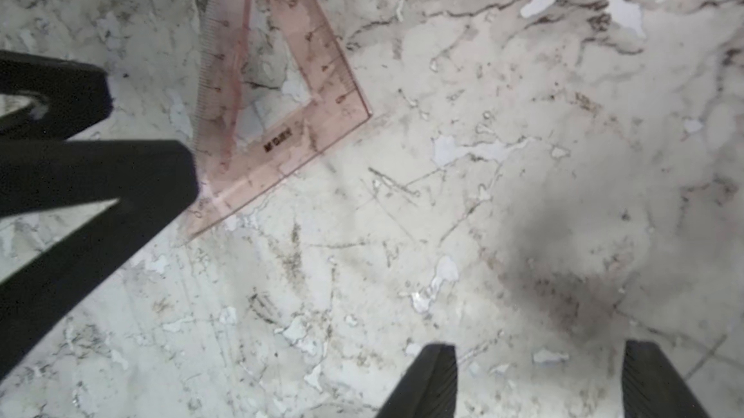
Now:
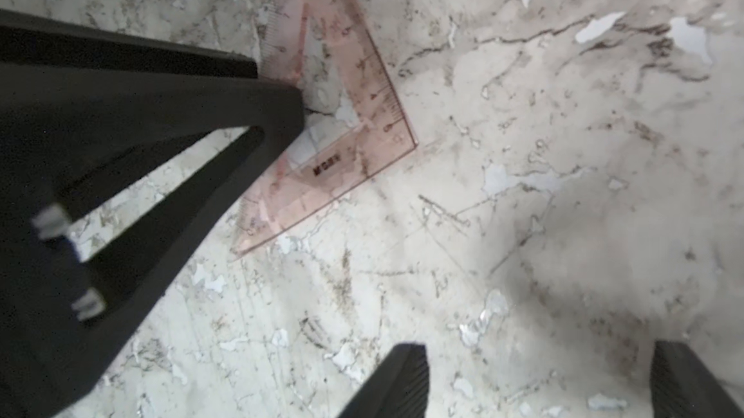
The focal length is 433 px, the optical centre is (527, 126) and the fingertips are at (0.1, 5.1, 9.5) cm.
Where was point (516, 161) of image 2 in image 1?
[464, 132]
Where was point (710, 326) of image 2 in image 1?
[643, 281]
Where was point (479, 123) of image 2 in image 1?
[427, 95]
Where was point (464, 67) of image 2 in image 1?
[412, 40]
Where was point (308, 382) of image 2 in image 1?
[258, 358]
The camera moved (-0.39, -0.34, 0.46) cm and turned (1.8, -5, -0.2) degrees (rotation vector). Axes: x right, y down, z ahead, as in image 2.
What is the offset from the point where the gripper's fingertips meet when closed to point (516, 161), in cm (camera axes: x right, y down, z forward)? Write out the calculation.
In image 1: (464, 132)
Lens distortion: small, but non-square pixels can throw off triangulation
Estimated depth ≈ 11.3 cm
Right of the camera = (x - centre x) × depth / focal length = (516 - 527) × 11.3 / 433 = -0.3 cm
Down from the camera = (y - centre y) × depth / focal length = (161 - 126) × 11.3 / 433 = 0.9 cm
Offset = (right, down, depth) - fingertips = (-0.3, 0.9, 11.3) - (0.1, 5.1, 9.5) = (-0.4, -4.2, 1.8) cm
Is that point where the fingertips would close? no
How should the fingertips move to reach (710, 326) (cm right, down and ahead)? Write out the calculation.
In image 1: (643, 281)
Lens distortion: small
Corrected for the turn = (643, 281) rotated by (-1.8, 5, 0.2) degrees = (686, 302)
Disparity in x = 686 - 710 = -24 px
Pixels from centre = 686 - 527 = 159 px
Depth = (focal length × move right - pixels from centre × move ahead) / disparity = (433 × (-0.39) - 159 × 0.46) / (-24) = (-168.87 - 73.14) / (-24) = -242.01 / (-24) = 10.1 cm
Right of the camera ≈ 4.3 cm
Down from the camera ≈ 4.4 cm
Offset = (right, down, depth) - fingertips = (4.3, 4.4, 10.1) - (0.1, 5.1, 9.5) = (4.2, -0.7, 0.6) cm
Is that point where the fingertips would close? maybe
